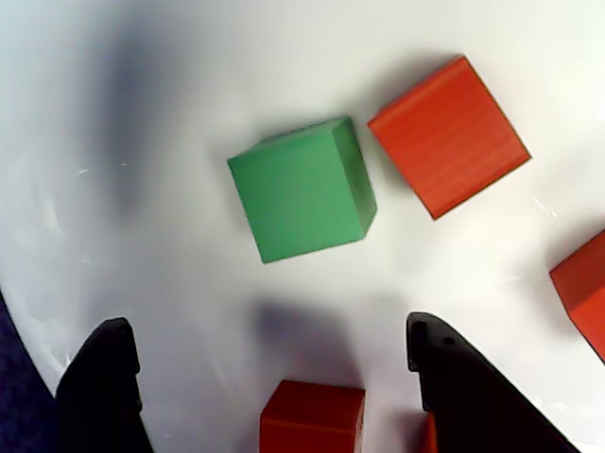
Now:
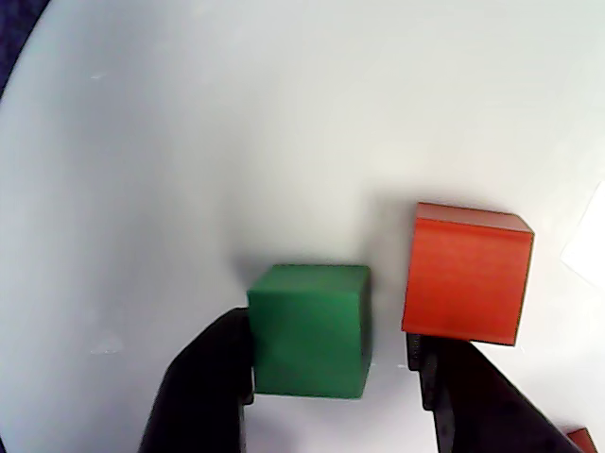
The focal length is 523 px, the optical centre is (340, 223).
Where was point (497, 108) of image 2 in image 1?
out of view
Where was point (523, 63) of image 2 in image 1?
out of view
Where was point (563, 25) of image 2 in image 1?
out of view
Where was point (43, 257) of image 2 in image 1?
[70, 239]
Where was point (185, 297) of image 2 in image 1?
[206, 222]
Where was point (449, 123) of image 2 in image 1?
out of view
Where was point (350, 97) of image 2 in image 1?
out of view
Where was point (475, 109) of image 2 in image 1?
out of view
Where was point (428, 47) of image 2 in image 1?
out of view
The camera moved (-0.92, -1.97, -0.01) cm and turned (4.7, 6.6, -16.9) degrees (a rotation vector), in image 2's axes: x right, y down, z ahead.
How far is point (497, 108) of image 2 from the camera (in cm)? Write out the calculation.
In image 1: out of view, so can't triangulate
Depth ≈ 10.6 cm
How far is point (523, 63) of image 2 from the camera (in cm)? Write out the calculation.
In image 1: out of view, so can't triangulate
Depth ≈ 10.4 cm
